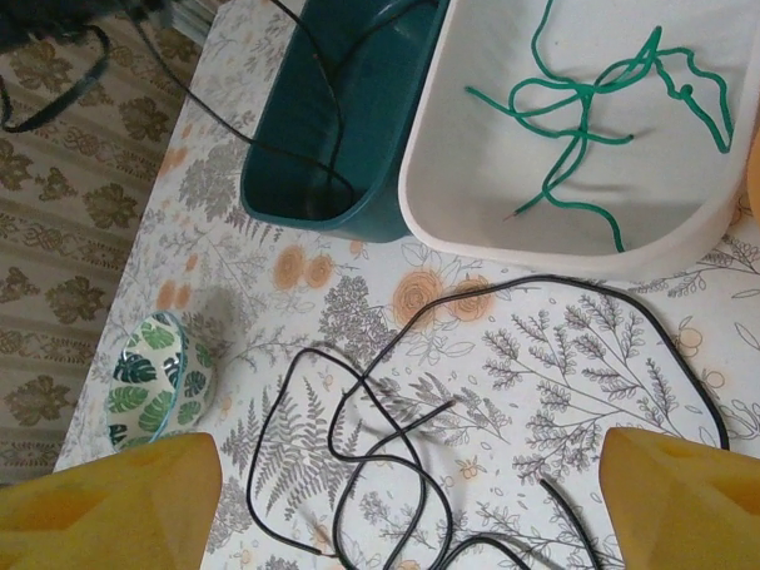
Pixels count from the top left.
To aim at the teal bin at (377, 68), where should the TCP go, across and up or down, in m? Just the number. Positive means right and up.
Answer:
-0.021, +0.051
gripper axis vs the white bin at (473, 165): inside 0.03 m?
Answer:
No
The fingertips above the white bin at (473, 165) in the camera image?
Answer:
No
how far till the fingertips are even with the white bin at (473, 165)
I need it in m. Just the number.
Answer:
0.239
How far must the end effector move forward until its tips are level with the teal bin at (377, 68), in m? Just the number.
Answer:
0.387
